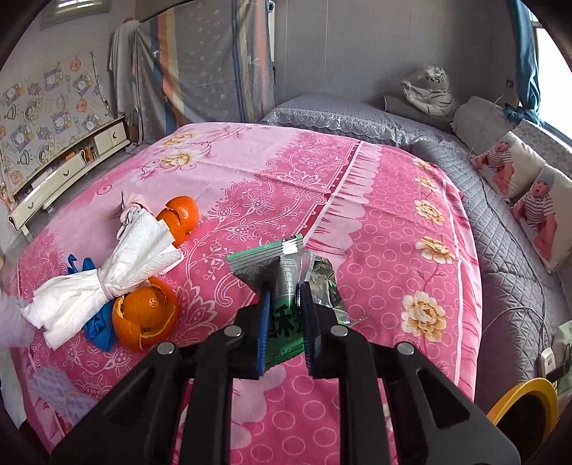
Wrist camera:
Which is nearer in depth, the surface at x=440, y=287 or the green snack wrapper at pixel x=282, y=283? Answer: the green snack wrapper at pixel x=282, y=283
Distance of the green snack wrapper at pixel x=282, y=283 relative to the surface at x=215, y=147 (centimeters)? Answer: approx. 39.4 centimeters
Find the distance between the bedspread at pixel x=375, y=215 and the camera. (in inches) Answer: approx. 9.9 inches
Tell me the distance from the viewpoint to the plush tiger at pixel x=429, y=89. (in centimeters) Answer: approx. 132.3 centimeters
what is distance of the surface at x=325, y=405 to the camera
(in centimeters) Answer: approx. 11.0 centimeters
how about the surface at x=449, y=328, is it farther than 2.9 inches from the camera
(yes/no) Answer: yes
